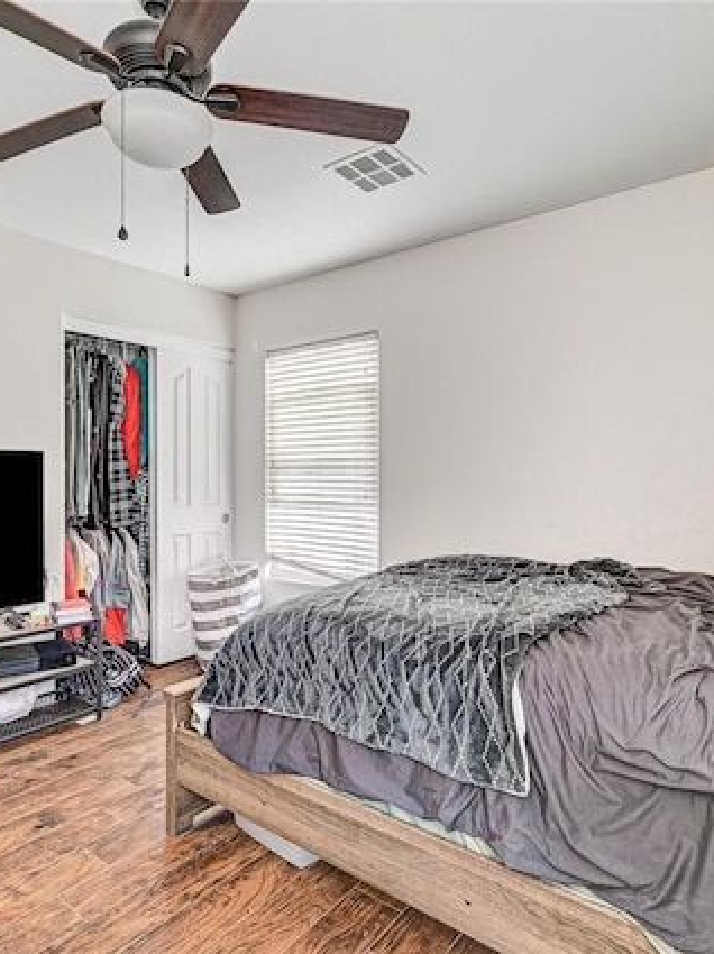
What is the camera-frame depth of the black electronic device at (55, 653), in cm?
321.7
